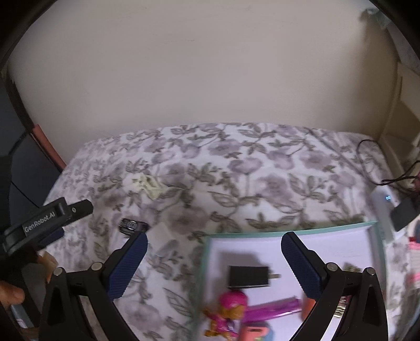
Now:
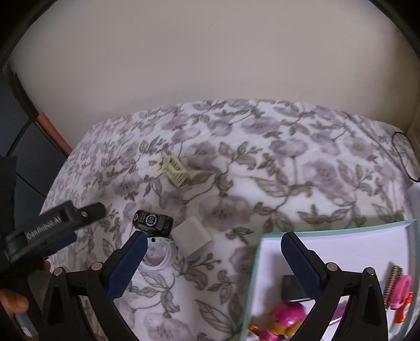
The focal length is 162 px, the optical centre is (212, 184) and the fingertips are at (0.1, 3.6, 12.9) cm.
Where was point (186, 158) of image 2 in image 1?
[161, 177]
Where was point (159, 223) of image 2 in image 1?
[138, 228]
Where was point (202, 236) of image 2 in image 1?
[169, 238]
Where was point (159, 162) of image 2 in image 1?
[139, 180]
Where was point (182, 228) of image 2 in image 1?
[155, 232]
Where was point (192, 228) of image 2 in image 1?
[162, 232]
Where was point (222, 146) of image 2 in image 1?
[190, 167]
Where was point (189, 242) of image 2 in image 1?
[159, 243]
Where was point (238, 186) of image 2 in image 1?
[198, 199]
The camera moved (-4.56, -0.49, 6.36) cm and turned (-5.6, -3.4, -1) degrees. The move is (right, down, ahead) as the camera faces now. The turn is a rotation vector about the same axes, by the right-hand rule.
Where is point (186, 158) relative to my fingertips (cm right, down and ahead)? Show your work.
In image 1: (161, 177)
Lens distortion: too large to triangulate
Depth ≈ 28.4 cm
Right of the camera ≈ -4.8 cm
Down from the camera ≈ -4.6 cm
Offset = (right, down, depth) − fingertips = (-4.8, -4.6, 28.4) − (0.1, 3.6, 12.9) = (-4.9, -8.2, 15.5) cm
Between the fingers? no
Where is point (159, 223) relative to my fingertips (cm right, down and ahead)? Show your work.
In image 1: (138, 228)
Lens distortion: too large to triangulate
Depth ≈ 21.2 cm
Right of the camera ≈ -7.5 cm
Down from the camera ≈ 5.5 cm
Offset = (right, down, depth) − fingertips = (-7.5, 5.5, 21.2) − (0.1, 3.6, 12.9) = (-7.6, 1.9, 8.3) cm
Between the fingers? no
